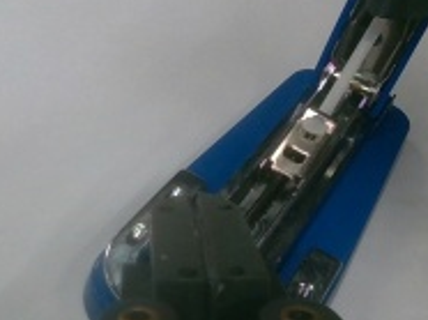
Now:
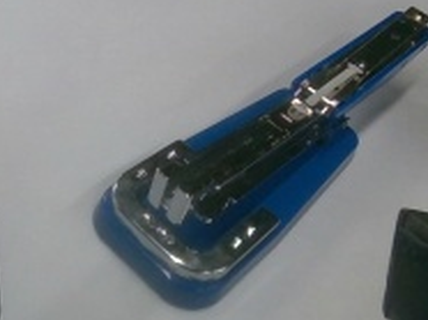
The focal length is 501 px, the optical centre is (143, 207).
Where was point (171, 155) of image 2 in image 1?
[176, 193]
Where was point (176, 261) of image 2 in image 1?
out of view
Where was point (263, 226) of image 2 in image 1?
[321, 278]
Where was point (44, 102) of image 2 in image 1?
[1, 144]
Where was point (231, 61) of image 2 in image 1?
[227, 46]
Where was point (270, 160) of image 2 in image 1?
[312, 178]
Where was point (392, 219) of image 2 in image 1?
out of view
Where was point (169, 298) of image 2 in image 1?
out of view
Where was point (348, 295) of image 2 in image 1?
out of view
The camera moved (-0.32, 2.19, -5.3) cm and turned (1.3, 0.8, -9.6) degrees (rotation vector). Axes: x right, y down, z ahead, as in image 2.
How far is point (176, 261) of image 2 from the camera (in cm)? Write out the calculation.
Same point in image 1: out of view, so can't triangulate
Estimated depth ≈ 17.0 cm
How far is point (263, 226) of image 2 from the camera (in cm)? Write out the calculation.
Same point in image 1: (321, 278)
Lens distortion: small
Without the rotation = (321, 278) rotated by (-1.3, -0.8, 9.6) degrees = (299, 317)
Shift in y = 317 - 226 = 91 px
Pixels from centre = 317 - 207 = 110 px
Depth = (focal length * move down - pixels from centre * move ahead) / shift = (501 * 2.19 - 110 * (-5.3)) / 91 = (1097.19 - (-583)) / 91 = 1680.19 / 91 = 18.5 cm
